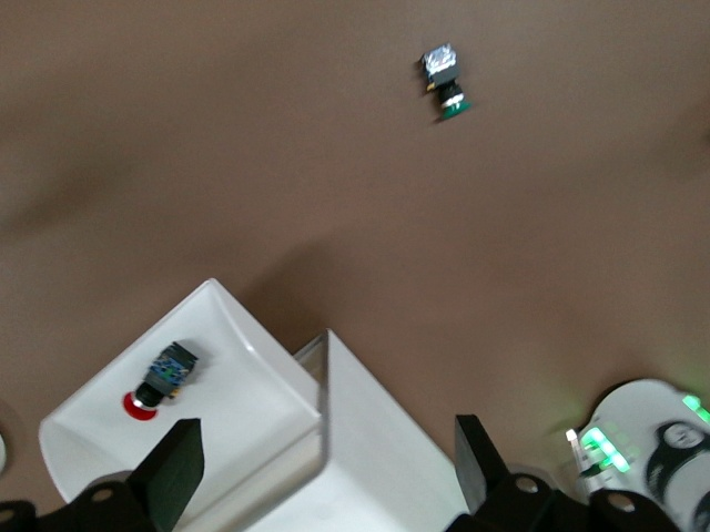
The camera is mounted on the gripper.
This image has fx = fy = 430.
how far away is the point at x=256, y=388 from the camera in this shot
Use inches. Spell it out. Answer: eighteen inches
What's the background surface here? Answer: Plain brown surface
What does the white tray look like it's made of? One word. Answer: Plastic
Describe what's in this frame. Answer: A gripper camera looks down at a brown surface with two small push-button-like parts, one with a red end inside a white tray and one with a green end lying outside it, plus a white device with glowing green lights at the lower right.
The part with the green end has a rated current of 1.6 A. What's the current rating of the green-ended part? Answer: 1.6 A
